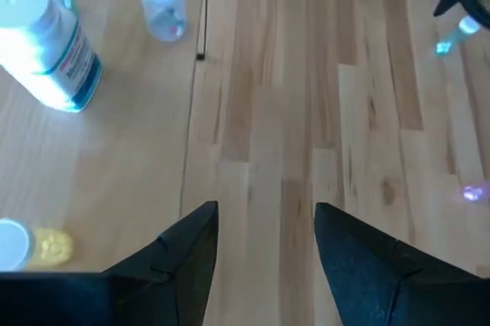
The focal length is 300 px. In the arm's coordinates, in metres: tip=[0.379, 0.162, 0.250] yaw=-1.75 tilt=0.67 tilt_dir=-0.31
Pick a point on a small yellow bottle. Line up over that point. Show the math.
Small yellow bottle: pixel (10, 248)
Spot straight below the gripper: (232, 248)
Error right in the picture: about -0.122 m
Error up in the picture: about -0.010 m
Picture right, in the arm's axes = (cos(yaw), sin(yaw)) = (cos(-1.75), sin(-1.75)) = (-0.178, -0.984)
Picture up, in the arm's axes = (-sin(yaw), cos(yaw)) = (0.984, -0.178)
Move = error right * picture right + error up * picture up = -0.122 * (-0.178, -0.984) + (-0.010) * (0.984, -0.178) = (0.012, 0.122) m
Target = tip + move = (0.379, 0.162) + (0.012, 0.122) = (0.391, 0.284) m
Distance to move = sqrt(0.012^2 + 0.122^2) = 0.123 m
Lined up before moving (within 0.02 m)? 0.123 >= 0.02, so no
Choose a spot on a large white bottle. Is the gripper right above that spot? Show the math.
Large white bottle: pixel (42, 50)
Spot straight below the gripper: (232, 248)
Error right in the picture: about -0.125 m
Error up in the picture: about 0.101 m
Picture right, in the arm's axes = (cos(yaw), sin(yaw)) = (cos(-1.75), sin(-1.75)) = (-0.178, -0.984)
Picture up, in the arm's axes = (-sin(yaw), cos(yaw)) = (0.984, -0.178)
Move = error right * picture right + error up * picture up = -0.125 * (-0.178, -0.984) + 0.101 * (0.984, -0.178) = (0.122, 0.105) m
Target = tip + move = (0.379, 0.162) + (0.122, 0.105) = (0.501, 0.267) m
Distance to move = sqrt(0.122^2 + 0.105^2) = 0.161 m
Lined up (within 0.02 m)? 0.161 >= 0.02, so no
